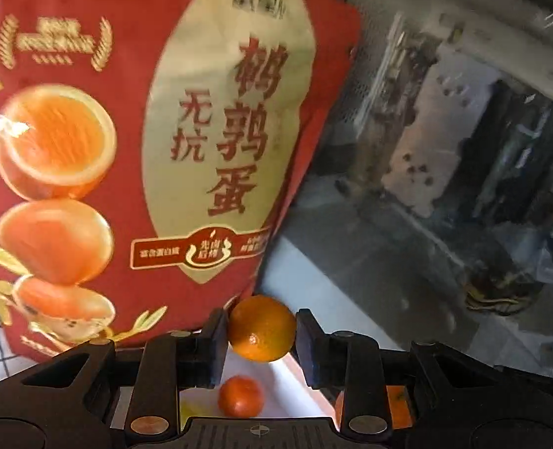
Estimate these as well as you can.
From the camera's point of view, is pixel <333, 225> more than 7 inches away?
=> Yes.
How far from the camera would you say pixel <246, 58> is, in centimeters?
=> Close to 20.8 centimeters.
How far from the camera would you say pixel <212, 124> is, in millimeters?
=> It's 217 millimeters away.
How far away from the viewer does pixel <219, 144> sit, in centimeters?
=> Pixel <219, 144> sits about 22.8 centimeters away.
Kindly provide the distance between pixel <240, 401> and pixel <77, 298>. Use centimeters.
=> Roughly 16.3 centimeters in a straight line.
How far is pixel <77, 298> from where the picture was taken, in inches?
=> It's 9.4 inches away.
